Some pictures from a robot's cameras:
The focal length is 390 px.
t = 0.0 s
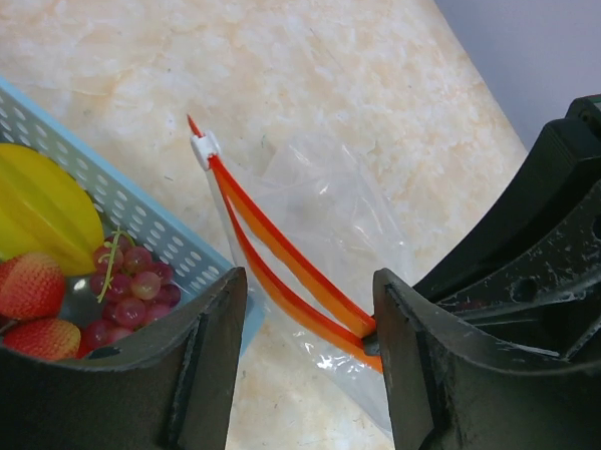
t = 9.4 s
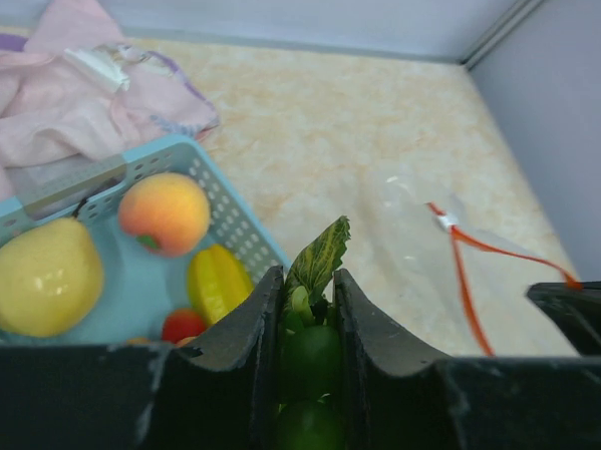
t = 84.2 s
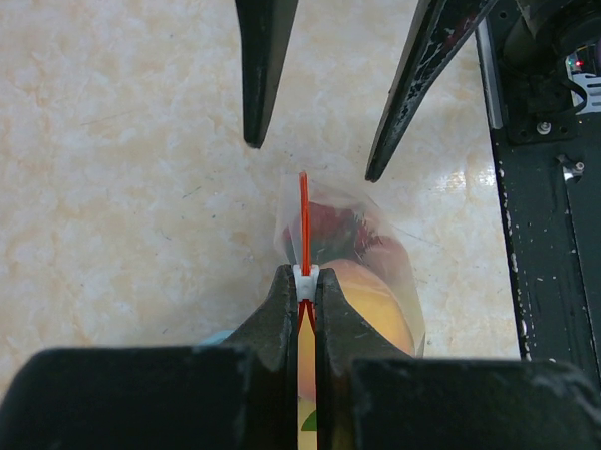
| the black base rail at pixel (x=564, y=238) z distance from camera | 38.4 centimeters |
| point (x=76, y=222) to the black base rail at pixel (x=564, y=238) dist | 52.7 centimeters |
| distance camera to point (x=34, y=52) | 50.3 centimeters |
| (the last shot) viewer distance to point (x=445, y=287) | 39.3 centimeters |
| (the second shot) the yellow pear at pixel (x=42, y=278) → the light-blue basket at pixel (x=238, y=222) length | 15.8 centimeters |
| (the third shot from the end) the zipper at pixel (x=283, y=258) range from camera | 16.6 centimeters |
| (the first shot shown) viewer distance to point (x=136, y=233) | 27.9 centimeters |
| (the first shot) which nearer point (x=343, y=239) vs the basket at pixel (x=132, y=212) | the basket at pixel (x=132, y=212) |
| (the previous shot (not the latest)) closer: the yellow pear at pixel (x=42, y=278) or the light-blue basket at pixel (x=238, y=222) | the yellow pear |
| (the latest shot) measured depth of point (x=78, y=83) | 48.7 centimeters |
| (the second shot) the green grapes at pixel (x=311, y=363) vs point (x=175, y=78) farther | point (x=175, y=78) |
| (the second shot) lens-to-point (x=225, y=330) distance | 8.9 centimeters |
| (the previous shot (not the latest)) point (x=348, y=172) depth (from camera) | 54.2 centimeters |
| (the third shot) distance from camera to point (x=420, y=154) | 42.0 centimeters |
